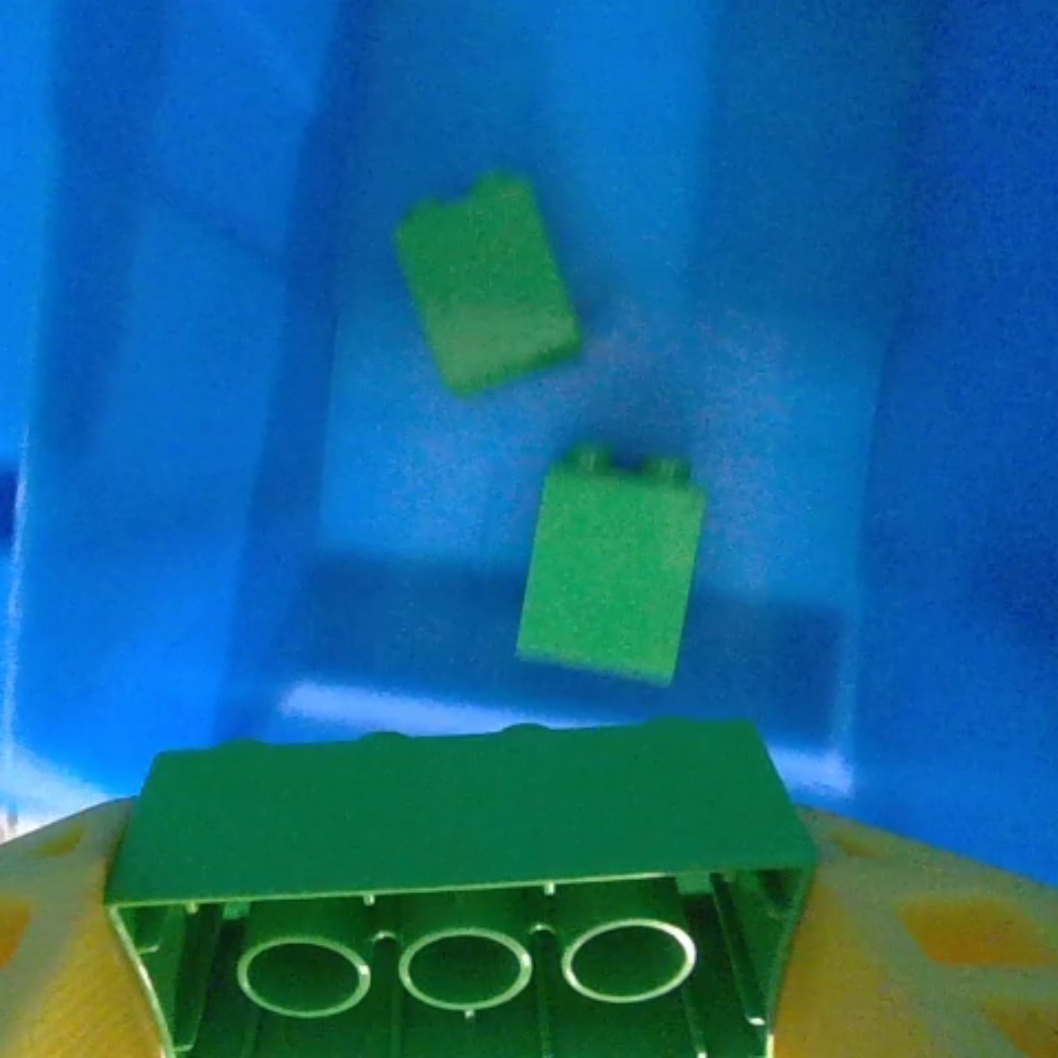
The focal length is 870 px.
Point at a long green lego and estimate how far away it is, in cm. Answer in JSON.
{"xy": [428, 931], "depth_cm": 8.1}
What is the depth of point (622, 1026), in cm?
8.9
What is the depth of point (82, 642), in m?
0.12
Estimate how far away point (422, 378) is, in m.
0.21
